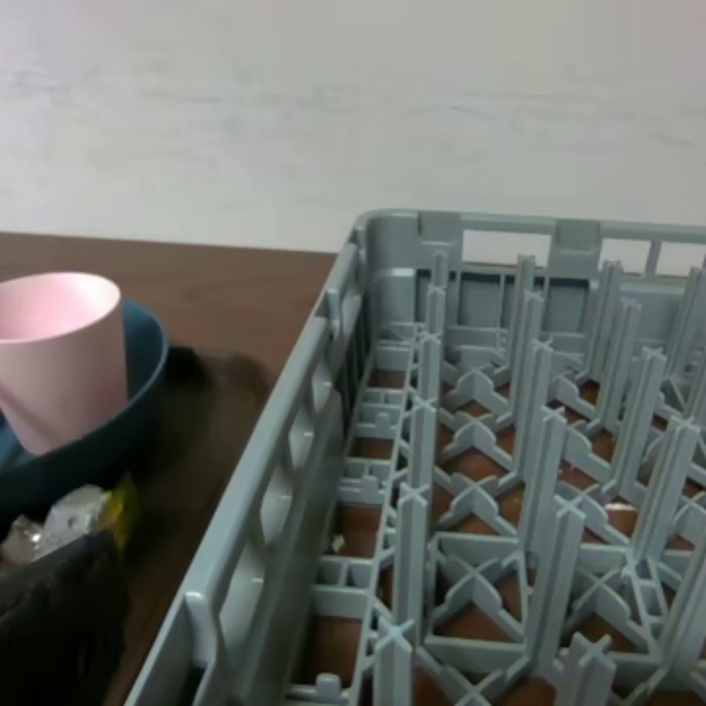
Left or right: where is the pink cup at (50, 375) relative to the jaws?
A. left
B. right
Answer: A.
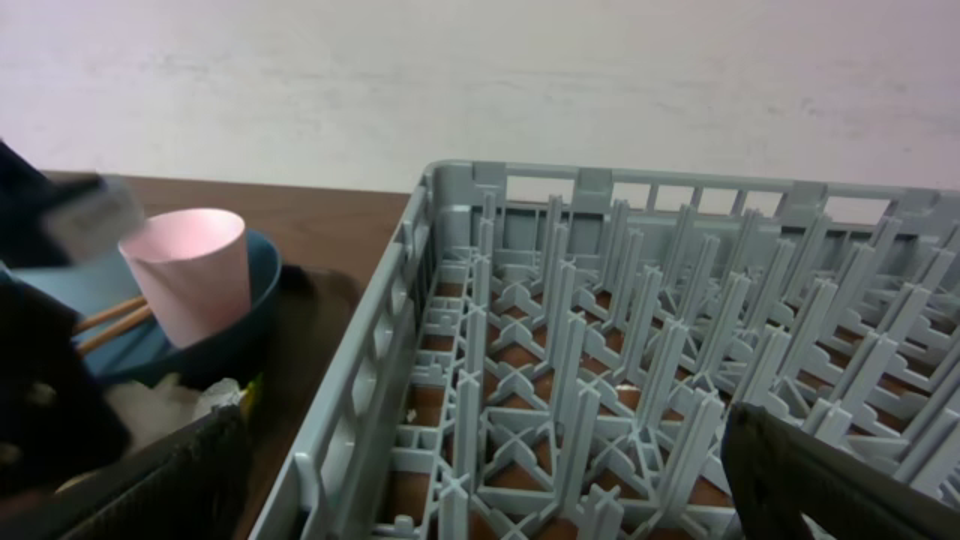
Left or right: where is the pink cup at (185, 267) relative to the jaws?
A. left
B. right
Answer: A.
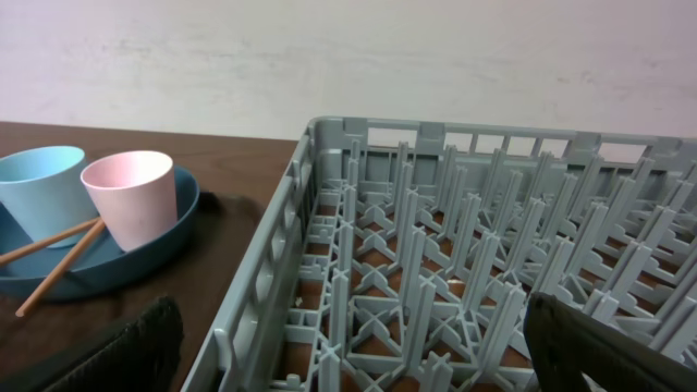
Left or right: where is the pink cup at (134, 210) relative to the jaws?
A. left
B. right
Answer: A.
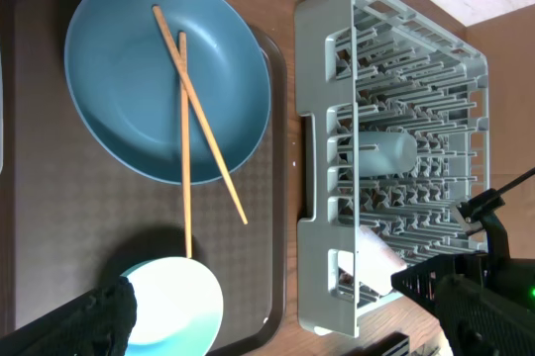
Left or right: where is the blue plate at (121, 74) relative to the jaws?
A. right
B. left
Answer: B.
